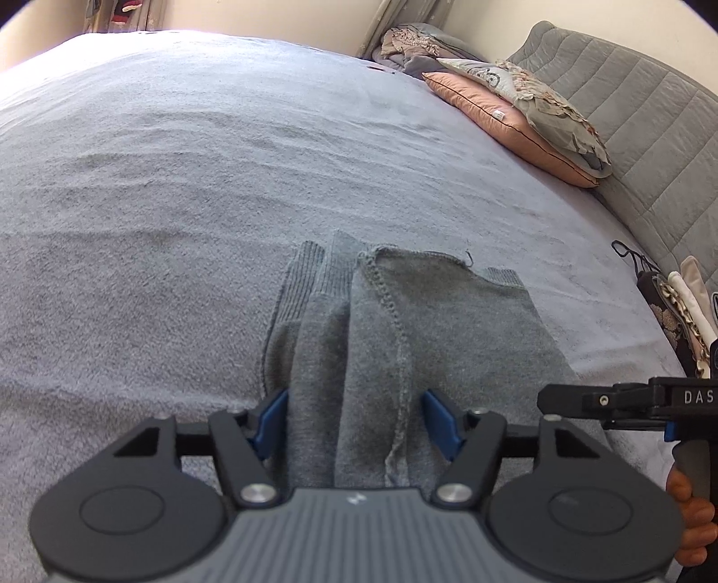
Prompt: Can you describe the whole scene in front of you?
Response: A grey knit garment with ribbed edges sits bunched up between my gripper's fingers on a bed with a greyish cover. Pillows and other fabric are piled at the far end, near a grey quilted headboard. On the right, a hand is holding a dark device, with some more cloth items behind it.

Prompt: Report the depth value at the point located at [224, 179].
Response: 258 mm

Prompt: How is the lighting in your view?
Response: Soft, moderate indoor light

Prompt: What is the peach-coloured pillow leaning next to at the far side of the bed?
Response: A grey quilted headboard

